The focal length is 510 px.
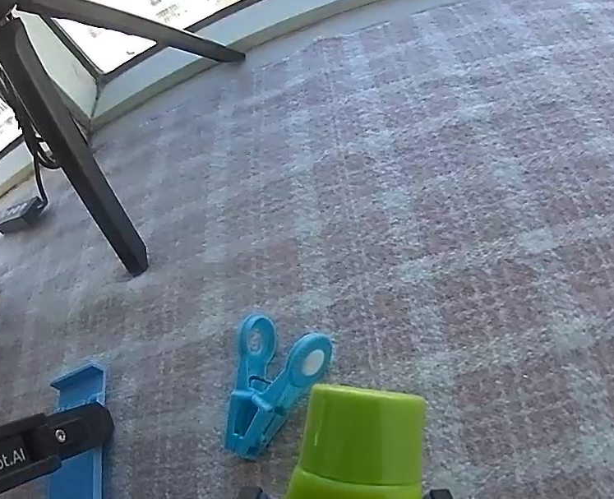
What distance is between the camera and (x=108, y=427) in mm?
199

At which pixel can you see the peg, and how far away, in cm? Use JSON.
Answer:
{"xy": [274, 390], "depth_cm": 16.6}

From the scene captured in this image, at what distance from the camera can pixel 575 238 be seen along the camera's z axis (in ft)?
0.548

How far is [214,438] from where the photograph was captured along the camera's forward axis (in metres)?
0.180

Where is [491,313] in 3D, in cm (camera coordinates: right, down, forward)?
(6.3, 2.0, 16.4)

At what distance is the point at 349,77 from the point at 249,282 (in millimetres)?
140

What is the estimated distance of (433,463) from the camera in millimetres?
142

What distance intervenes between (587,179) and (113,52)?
1.200 ft

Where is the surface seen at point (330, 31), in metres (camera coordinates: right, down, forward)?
(0.013, -0.152, 0.326)

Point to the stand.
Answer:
(80,455)

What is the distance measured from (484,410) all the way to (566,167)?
0.108m

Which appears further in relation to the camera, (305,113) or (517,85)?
(305,113)

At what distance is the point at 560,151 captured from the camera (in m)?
0.193

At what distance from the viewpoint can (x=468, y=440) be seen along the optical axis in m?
0.142

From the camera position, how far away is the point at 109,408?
0.213 metres

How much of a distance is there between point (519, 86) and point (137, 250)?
20.9cm

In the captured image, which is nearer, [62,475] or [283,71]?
[62,475]

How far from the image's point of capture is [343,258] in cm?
20.4
